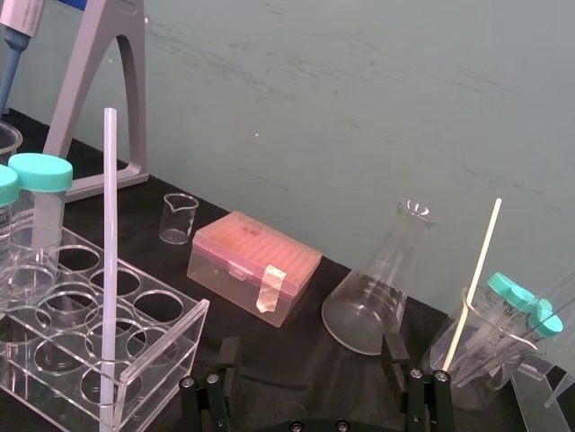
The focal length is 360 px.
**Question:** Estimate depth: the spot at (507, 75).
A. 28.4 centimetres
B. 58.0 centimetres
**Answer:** B

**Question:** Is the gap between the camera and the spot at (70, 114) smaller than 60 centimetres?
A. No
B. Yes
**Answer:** B

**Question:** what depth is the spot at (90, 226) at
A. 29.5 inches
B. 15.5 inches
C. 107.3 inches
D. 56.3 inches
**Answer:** B

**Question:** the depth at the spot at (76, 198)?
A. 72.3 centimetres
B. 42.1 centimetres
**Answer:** B

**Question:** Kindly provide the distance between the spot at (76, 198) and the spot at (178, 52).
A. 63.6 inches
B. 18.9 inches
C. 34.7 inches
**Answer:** B

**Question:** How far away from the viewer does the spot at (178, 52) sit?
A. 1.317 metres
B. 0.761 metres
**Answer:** B

